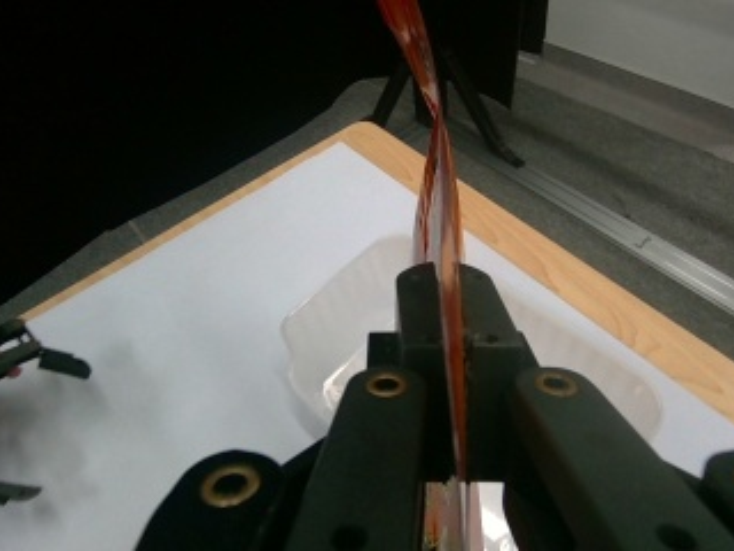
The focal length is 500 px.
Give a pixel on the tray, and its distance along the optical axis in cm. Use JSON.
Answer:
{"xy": [370, 311], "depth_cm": 43.3}

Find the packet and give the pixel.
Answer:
(439, 230)

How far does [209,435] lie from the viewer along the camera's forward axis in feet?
1.382

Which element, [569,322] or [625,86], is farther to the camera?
[625,86]

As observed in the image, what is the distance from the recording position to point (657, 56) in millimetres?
1505

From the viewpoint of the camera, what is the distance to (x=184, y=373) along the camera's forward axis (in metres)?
0.463

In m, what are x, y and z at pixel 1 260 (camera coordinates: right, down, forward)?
(-0.880, -0.036, 1.247)

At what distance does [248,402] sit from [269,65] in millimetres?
1212

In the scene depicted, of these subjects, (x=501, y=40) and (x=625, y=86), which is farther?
(x=625, y=86)

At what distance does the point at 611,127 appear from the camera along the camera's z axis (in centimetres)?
155.6

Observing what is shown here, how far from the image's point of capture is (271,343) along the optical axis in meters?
0.467

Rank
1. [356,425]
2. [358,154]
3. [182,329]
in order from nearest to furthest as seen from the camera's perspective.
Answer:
[356,425]
[182,329]
[358,154]

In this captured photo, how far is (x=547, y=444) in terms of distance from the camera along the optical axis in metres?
0.059

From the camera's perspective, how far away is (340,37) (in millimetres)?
1510

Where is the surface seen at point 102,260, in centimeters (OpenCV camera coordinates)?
(-71.8, -4.1, 139.4)

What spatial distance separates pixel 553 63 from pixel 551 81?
0.114 m

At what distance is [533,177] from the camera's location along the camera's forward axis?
1.478m

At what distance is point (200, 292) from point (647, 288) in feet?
3.580

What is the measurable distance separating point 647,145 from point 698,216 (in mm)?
311
